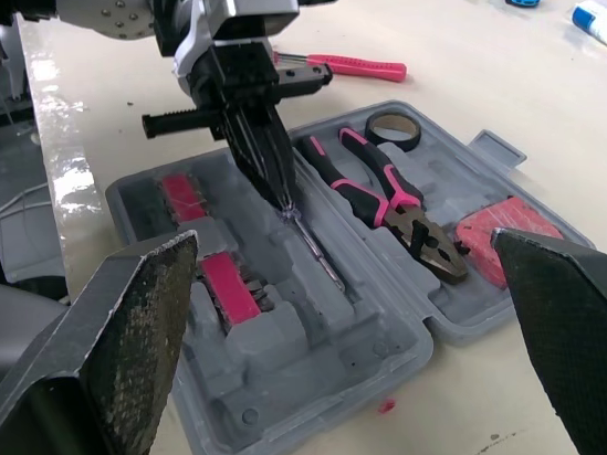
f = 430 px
- how far away is point (x=573, y=256) from the camera in this shot
A rough figure will do.
- 3 in
- how far away is point (x=194, y=319) from the camera in this shot
[A] 14 in
[B] 23 in
[C] 9 in
- [C] 9 in
- how far away is point (x=239, y=102) from the camera in this shot
[A] 5 in
[B] 3 in
[C] 10 in
[D] 7 in
- [C] 10 in
- how far away is point (x=270, y=197) from the camera in this shot
[A] 5 in
[B] 10 in
- [B] 10 in
- how far away is point (x=249, y=101) from the camera in this shot
[A] 10 in
[B] 34 in
[C] 6 in
[D] 19 in
- [A] 10 in
- how far away is point (x=336, y=421) from the camera in this shot
[A] 7 in
[B] 5 in
- [A] 7 in
- Quick one: depth of point (x=541, y=307)?
[A] 1 in
[B] 3 in
[C] 2 in
[D] 7 in
- [B] 3 in
- Roughly how far is point (x=239, y=102) from point (x=194, y=319) in the actual scene?
[A] 3 in
[B] 5 in
[C] 8 in
[D] 2 in
- [B] 5 in
